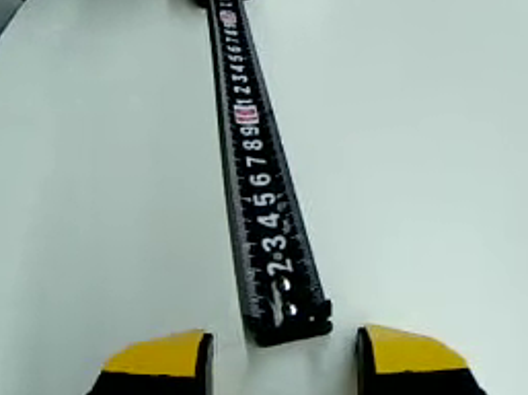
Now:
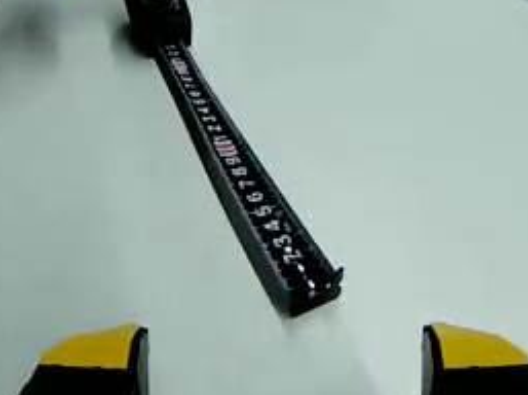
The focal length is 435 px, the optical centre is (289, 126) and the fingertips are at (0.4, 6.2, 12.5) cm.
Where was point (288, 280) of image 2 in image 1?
[262, 300]
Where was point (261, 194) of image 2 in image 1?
[269, 178]
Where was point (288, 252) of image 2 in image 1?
[277, 259]
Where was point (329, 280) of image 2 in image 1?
[315, 312]
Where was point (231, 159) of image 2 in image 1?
[248, 128]
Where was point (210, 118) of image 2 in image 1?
[242, 77]
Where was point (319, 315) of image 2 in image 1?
[296, 349]
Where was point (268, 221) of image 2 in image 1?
[265, 213]
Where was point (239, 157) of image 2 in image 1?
[258, 127]
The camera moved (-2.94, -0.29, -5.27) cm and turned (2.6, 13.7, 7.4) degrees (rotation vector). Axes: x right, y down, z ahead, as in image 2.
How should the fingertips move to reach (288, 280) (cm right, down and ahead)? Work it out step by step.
Same point in image 1: (262, 300)
Lens distortion: small
Without the rotation = (262, 300) rotated by (-2.6, -13.7, -7.4) degrees = (178, 340)
Parallax in x = 178 − 288 = -110 px
Pixels from centre = 178 − 289 = -111 px
Depth = (focal length × move right − pixels from centre × move ahead) / parallax = (435 × (-2.94) − (-111) × (-5.27)) / (-110) = (-1278.9 − 584.97) / (-110) = -1863.87 / (-110) = 16.9 cm
Right of the camera ≈ 0.0 cm
Down from the camera ≈ 6.3 cm
Offset = (right, down, depth) − fingertips = (0.0, 6.3, 16.9) − (0.4, 6.2, 12.5) = (-0.4, 0.1, 4.4) cm
If I closed now, would that point be between the fingertips? no
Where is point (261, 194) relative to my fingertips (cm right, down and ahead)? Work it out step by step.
Same point in image 1: (269, 178)
Lens distortion: small
Without the rotation = (269, 178) rotated by (-2.6, -13.7, -7.4) degrees = (170, 210)
Parallax in x = 170 − 261 = -91 px
Pixels from centre = 170 − 289 = -119 px
Depth = (focal length × move right − pixels from centre × move ahead) / parallax = (435 × (-2.94) − (-119) × (-5.27)) / (-91) = (-1278.9 − 627.13) / (-91) = -1906.03 / (-91) = 20.9 cm
Right of the camera = (x − centre x) × depth / focal length = (261 − 289) × 20.9 / 435 = -1.3 cm
Down from the camera = (y − centre y) × depth / focal length = (194 − 126) × 20.9 / 435 = 3.3 cm
Offset = (right, down, depth) − fingertips = (-1.3, 3.3, 20.9) − (0.4, 6.2, 12.5) = (-1.7, -2.9, 8.4) cm
If I closed now, would that point be between the fingertips? no
